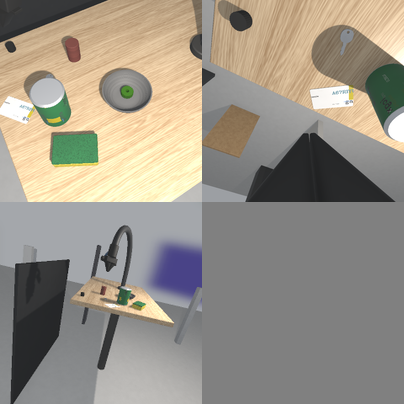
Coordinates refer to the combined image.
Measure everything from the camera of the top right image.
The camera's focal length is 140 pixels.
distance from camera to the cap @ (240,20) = 20 centimetres
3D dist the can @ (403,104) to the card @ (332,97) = 14 centimetres
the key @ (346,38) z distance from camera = 22 centimetres
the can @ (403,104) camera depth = 16 centimetres
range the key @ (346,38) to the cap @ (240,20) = 16 centimetres
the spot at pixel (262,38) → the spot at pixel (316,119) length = 148 centimetres
